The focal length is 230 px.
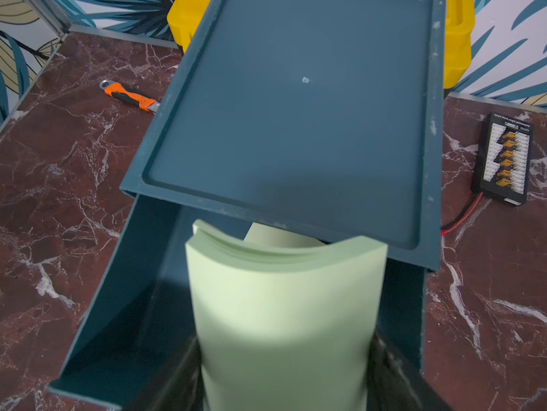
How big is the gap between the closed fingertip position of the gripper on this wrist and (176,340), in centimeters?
12.8

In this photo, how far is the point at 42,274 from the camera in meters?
0.363

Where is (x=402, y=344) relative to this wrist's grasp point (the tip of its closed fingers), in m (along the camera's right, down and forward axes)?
(0.071, 0.026, 0.037)

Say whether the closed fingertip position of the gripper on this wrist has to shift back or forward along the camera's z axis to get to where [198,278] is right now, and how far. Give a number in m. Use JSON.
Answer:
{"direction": "back", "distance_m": 0.025}

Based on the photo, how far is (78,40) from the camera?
51.1cm

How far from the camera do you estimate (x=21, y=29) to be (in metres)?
0.505

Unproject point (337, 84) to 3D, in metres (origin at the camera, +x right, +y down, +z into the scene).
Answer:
(0.045, -0.079, 0.159)

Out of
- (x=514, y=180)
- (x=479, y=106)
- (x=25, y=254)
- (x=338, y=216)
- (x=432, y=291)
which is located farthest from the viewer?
(x=479, y=106)

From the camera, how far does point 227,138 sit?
0.151 m

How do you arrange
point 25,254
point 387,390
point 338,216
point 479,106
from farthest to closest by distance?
point 479,106 > point 25,254 > point 338,216 > point 387,390

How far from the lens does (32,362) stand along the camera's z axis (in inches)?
12.91

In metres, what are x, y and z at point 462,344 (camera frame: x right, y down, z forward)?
(0.252, 0.171, 0.297)

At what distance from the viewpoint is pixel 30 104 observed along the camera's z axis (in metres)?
0.465

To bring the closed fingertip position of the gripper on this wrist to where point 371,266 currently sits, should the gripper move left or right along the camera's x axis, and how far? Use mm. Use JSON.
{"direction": "right", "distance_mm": 26}

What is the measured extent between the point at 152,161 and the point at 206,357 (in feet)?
0.374

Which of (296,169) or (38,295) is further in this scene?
(38,295)

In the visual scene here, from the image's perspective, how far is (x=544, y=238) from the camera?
0.327 metres

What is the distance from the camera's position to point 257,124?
0.153 meters

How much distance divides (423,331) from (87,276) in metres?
0.430

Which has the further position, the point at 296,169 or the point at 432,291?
the point at 432,291

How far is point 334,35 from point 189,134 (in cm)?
12.9

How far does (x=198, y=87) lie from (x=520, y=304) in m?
0.466

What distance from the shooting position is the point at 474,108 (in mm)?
400

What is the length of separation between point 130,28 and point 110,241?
1.465ft

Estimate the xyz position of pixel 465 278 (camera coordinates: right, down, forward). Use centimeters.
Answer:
(27.6, 9.7, 32.0)

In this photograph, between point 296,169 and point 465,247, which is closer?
point 296,169

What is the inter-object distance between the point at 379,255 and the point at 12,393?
1.620 ft
